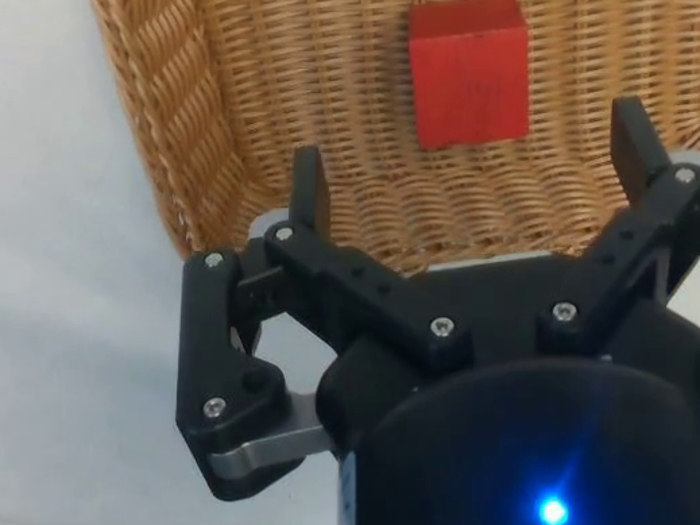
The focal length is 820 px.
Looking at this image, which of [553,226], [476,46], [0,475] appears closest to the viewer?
[476,46]

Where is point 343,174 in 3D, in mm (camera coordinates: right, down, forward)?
(-4, -47, 436)

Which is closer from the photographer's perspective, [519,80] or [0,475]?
[519,80]

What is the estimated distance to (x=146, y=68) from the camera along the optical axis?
0.361 m

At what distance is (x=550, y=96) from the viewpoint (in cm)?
40.9

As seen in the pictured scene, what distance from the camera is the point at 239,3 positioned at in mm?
389

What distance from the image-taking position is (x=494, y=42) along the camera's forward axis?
1.128 feet

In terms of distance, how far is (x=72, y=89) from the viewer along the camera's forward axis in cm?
42.9

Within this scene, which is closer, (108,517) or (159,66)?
(159,66)

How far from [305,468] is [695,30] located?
37.2 centimetres

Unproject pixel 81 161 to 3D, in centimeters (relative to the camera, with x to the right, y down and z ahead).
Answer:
(-14.6, -5.5, 45.2)

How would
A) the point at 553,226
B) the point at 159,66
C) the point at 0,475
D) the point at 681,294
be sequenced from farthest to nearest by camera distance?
the point at 0,475 > the point at 681,294 > the point at 553,226 > the point at 159,66

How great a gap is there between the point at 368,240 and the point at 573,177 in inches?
4.37

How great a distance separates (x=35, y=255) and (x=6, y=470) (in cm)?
19.1

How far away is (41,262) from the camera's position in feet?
1.606

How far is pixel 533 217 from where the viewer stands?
410 mm

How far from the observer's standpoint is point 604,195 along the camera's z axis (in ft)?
1.351

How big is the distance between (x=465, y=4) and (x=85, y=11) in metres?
0.185

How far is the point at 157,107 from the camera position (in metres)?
0.370

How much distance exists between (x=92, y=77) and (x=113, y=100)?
0.050ft

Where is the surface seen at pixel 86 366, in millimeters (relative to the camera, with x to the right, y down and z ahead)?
(-168, 67, 533)

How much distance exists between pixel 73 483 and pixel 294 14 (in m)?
0.383

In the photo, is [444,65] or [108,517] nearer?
[444,65]
